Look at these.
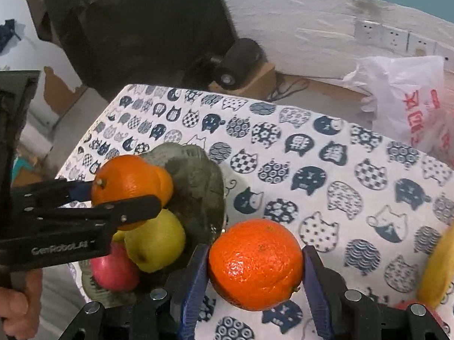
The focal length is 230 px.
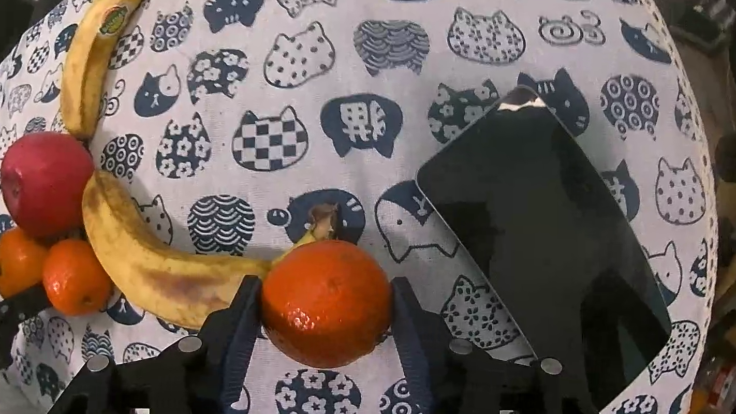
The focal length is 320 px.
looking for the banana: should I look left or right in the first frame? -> right
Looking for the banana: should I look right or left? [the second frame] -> left
